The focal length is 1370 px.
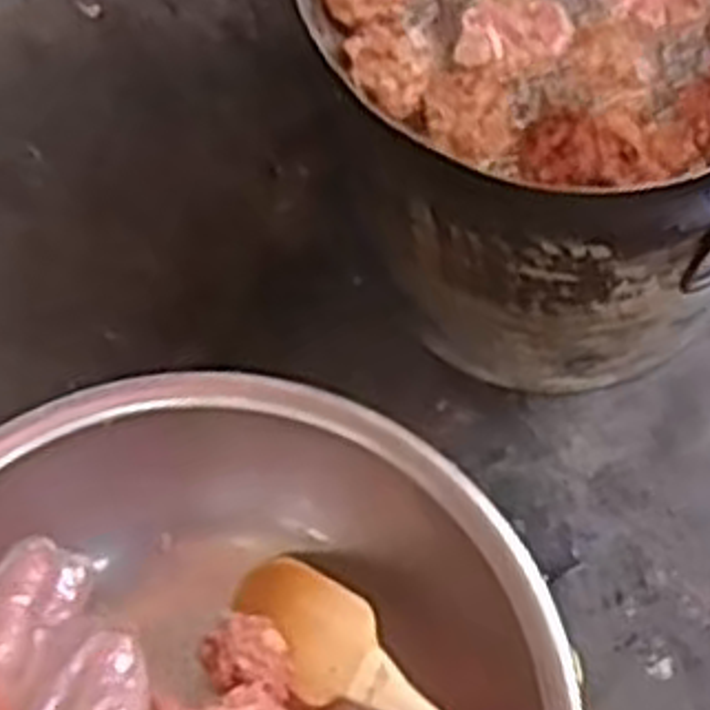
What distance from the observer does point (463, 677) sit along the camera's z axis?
56.9 cm

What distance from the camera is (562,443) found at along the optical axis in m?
0.928

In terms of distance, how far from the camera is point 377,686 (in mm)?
581

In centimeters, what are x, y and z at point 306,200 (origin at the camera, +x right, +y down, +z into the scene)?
(-3.5, -11.3, 100.4)

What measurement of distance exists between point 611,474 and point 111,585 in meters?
0.469

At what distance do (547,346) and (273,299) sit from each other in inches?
8.67

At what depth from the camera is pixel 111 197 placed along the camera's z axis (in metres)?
0.961

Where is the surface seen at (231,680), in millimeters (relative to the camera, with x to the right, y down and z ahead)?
(-55, 145, 613)

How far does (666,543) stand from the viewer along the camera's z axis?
2.980ft

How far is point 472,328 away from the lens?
863 millimetres

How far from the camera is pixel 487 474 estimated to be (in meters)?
0.922

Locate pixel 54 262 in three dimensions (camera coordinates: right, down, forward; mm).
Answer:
(-202, -63, 945)

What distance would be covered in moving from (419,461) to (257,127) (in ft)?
1.586

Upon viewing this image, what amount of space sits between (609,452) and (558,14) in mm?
361

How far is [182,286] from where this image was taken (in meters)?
0.958

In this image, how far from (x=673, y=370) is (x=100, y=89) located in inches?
17.60

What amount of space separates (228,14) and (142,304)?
229mm

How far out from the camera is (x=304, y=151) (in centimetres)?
101.5
